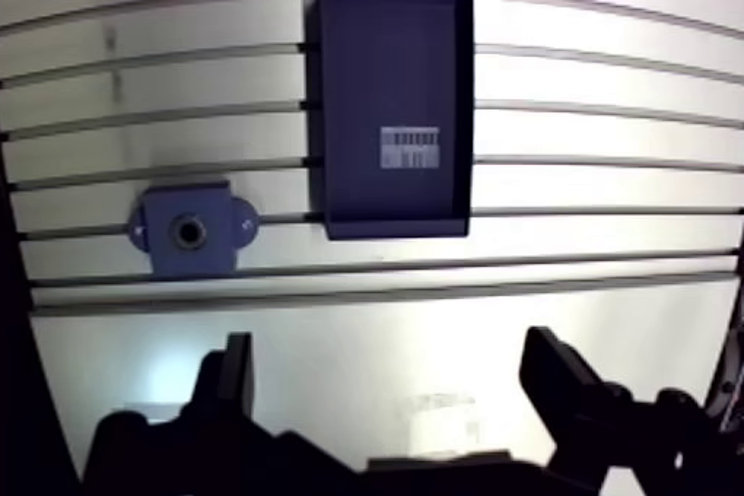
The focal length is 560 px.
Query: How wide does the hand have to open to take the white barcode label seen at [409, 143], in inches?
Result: roughly 1.4 in
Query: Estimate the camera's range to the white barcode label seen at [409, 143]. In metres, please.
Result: roughly 0.464 m
